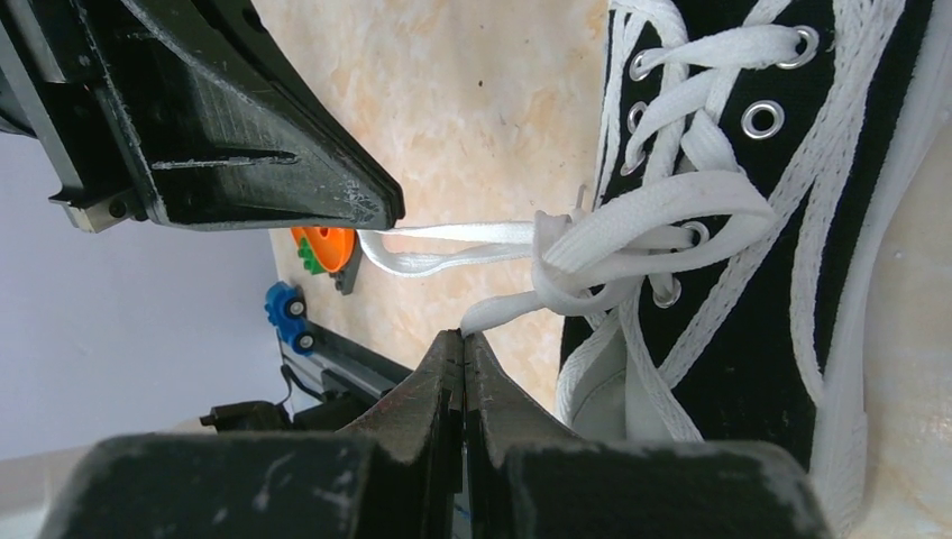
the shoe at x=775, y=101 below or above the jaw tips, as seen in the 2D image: above
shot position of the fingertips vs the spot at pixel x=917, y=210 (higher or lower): lower
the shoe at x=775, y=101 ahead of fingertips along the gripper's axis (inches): 0.6
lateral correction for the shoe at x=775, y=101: right
